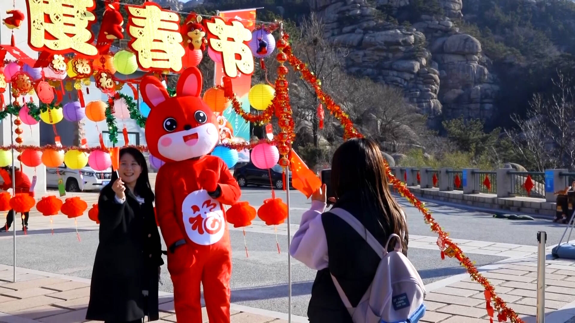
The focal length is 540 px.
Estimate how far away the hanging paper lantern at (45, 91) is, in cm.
575.4
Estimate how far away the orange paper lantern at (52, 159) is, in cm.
599.6
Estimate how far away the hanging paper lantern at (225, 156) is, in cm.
513.7
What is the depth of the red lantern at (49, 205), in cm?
531.2
